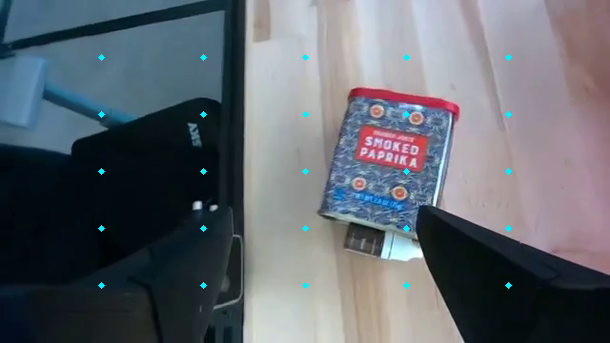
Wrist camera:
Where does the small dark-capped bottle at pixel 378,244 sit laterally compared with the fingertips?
Right 3.6 cm.
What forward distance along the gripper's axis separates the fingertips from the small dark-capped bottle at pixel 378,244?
6.7 cm.
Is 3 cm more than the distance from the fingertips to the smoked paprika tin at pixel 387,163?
No.
